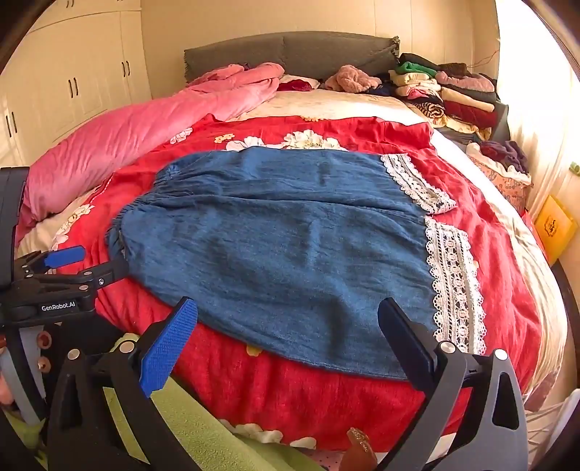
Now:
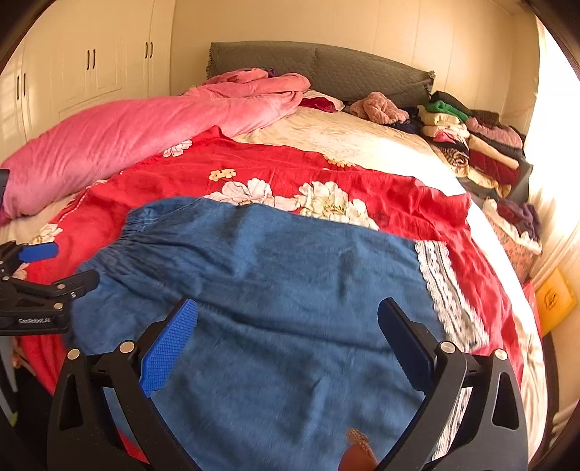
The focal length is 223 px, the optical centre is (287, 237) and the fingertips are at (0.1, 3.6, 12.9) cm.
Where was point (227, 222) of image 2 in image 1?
[234, 159]
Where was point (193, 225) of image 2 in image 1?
[210, 163]
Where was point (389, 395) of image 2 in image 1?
[371, 232]
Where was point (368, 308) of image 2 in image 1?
[343, 188]
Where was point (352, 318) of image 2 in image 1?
[331, 190]
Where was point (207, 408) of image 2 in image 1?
[232, 250]
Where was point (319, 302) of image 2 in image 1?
[306, 185]
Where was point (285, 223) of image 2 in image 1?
[276, 154]
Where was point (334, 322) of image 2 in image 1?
[317, 191]
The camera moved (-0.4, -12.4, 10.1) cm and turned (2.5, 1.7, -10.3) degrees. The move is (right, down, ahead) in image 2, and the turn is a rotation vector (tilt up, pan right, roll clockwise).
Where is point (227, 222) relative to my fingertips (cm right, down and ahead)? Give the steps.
In image 1: (234, 159)
Lens distortion: too large to triangulate
Depth ≈ 28.9 cm
Right of the camera ≈ -8.1 cm
Down from the camera ≈ -2.1 cm
Offset = (right, down, depth) − fingertips = (-8.1, -2.1, 28.9) − (0.1, 3.6, 12.9) = (-8.2, -5.7, 16.0) cm
If I closed now, would that point be between the fingertips? no
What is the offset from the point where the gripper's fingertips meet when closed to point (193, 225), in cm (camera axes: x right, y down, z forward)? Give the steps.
In image 1: (210, 163)
Lens distortion: too large to triangulate
Depth ≈ 26.9 cm
Right of the camera ≈ -12.2 cm
Down from the camera ≈ -1.6 cm
Offset = (right, down, depth) − fingertips = (-12.2, -1.6, 26.9) − (0.1, 3.6, 12.9) = (-12.3, -5.2, 14.0) cm
If I closed now, would that point be between the fingertips? no
